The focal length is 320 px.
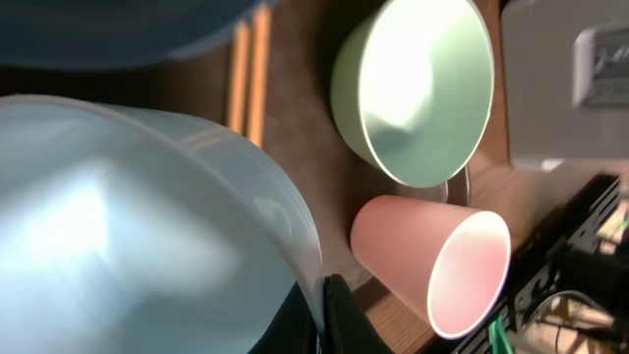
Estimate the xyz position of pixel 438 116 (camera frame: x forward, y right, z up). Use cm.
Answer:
(24.7, 9.5, 4.8)

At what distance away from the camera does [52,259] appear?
0.127 metres

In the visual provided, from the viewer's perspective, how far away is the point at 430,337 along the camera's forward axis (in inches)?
12.75

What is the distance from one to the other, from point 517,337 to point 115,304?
428 millimetres

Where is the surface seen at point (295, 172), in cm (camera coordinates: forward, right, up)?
(21.1, -1.4, 0.4)

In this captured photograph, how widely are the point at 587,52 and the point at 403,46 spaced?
0.161 meters

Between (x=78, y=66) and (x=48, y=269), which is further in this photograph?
(x=48, y=269)

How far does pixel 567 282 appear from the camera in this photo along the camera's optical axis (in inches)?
15.07

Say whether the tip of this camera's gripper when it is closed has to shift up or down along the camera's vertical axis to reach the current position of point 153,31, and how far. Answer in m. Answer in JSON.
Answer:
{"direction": "up", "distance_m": 0.095}

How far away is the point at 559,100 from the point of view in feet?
0.935

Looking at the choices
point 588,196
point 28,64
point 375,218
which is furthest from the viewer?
point 588,196

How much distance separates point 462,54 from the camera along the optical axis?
0.224m

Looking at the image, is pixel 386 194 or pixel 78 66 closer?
pixel 78 66

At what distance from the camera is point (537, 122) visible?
0.307 metres

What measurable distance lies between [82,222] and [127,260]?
25 millimetres

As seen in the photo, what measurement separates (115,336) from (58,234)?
0.049 metres

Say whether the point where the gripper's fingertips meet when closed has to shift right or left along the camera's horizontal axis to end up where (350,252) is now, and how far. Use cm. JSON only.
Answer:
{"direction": "right", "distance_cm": 2.7}

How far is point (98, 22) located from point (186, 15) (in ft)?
0.119

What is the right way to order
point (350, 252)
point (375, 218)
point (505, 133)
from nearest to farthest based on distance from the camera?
1. point (375, 218)
2. point (350, 252)
3. point (505, 133)

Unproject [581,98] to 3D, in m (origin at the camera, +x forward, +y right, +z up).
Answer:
(0.272, 0.228, 0.068)

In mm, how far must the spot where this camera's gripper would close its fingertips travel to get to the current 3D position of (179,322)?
84

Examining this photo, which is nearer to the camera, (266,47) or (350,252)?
(266,47)

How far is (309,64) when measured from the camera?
0.661 ft

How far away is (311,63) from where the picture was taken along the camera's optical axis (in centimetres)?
20.2

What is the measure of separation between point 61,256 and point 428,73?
9.73 inches

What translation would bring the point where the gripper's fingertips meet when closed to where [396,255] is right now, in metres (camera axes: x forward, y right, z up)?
(0.096, 0.049, -0.013)

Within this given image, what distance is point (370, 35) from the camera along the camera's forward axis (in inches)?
6.39
